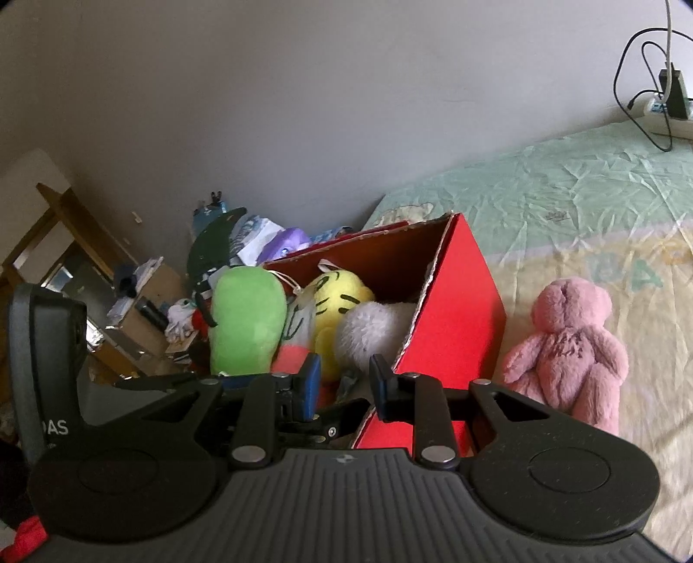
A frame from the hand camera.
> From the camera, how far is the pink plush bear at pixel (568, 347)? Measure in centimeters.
18.1 cm
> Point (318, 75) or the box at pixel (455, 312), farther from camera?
point (318, 75)
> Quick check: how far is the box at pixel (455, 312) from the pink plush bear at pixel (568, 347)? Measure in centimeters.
8.9 cm
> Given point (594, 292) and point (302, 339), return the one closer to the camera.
point (594, 292)
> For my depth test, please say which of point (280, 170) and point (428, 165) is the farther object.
point (280, 170)
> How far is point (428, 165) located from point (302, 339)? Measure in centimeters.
50.3 cm
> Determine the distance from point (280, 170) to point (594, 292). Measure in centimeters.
78.9 cm
